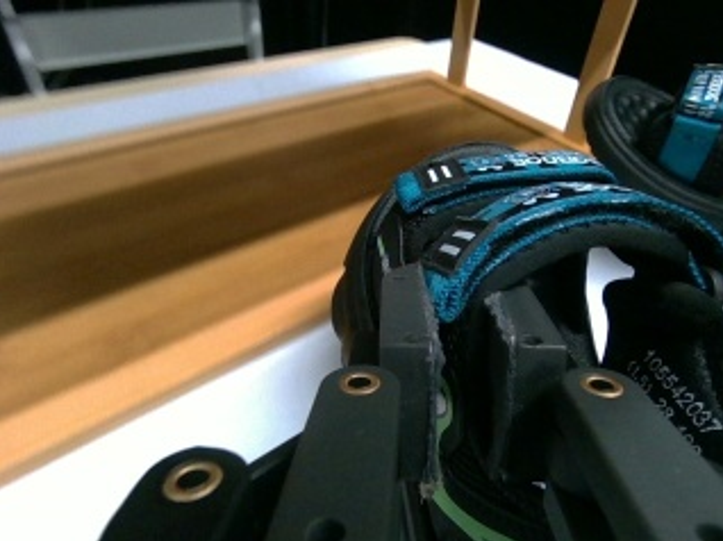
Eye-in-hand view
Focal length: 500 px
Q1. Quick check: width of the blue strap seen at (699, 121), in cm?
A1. 2.3 centimeters.

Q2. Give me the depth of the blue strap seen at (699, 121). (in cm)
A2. 23.6 centimeters.

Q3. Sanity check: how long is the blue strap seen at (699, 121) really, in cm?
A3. 5.7 centimeters.

